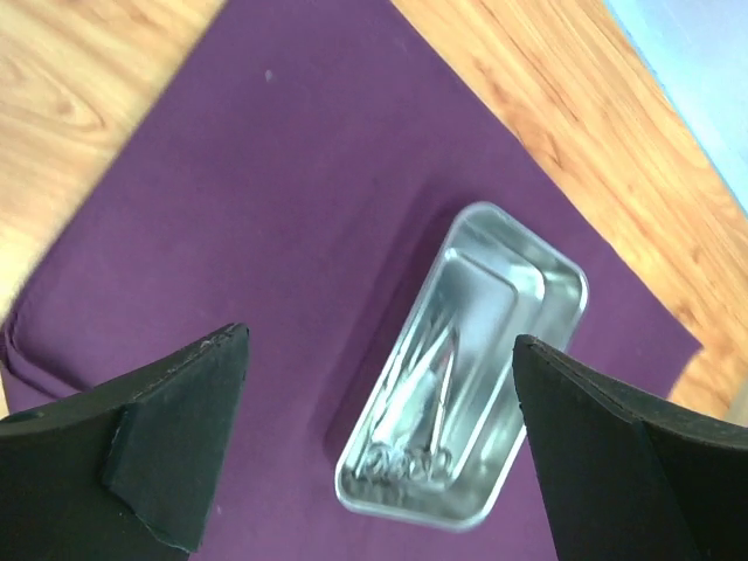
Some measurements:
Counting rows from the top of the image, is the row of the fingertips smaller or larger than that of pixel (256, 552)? The row number is smaller for the fingertips.
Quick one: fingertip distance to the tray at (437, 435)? About 28.0 cm from the tray at (437, 435).
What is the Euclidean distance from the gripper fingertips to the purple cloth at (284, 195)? Distance is 18.7 cm.
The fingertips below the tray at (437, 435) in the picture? No.
